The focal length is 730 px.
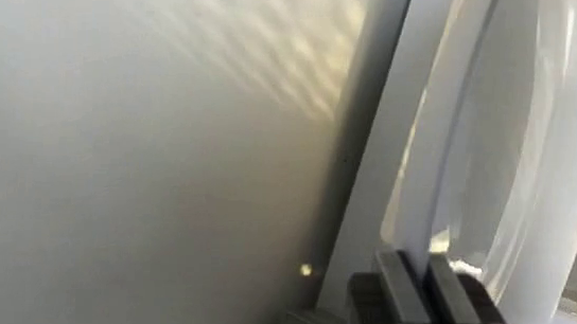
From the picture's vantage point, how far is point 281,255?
42.5 cm

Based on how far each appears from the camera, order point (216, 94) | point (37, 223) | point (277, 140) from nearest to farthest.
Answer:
point (37, 223)
point (216, 94)
point (277, 140)

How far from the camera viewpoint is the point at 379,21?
441 millimetres

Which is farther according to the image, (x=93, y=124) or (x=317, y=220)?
(x=317, y=220)

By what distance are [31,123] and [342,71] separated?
19.7cm

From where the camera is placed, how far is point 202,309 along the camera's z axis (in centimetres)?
38.6

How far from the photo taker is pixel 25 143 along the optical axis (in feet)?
0.94

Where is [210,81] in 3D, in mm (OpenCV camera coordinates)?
(-38, -39, 352)

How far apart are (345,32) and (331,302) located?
0.16 meters

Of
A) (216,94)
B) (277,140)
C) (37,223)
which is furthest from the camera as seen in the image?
(277,140)

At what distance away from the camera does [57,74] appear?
0.954 ft

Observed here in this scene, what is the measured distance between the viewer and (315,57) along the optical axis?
407 mm

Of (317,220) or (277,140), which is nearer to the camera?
(277,140)

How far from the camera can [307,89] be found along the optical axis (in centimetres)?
40.7

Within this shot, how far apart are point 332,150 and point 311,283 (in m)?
0.09

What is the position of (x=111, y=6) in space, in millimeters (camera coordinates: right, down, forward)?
(-73, -64, 303)

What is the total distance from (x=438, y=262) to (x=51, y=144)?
0.617 ft

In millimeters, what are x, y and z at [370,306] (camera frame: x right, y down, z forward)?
(16, 29, 142)

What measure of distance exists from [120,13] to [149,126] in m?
0.05

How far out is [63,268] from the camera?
31.3 cm

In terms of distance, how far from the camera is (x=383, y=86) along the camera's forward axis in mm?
458

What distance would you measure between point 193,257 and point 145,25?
12.2 cm
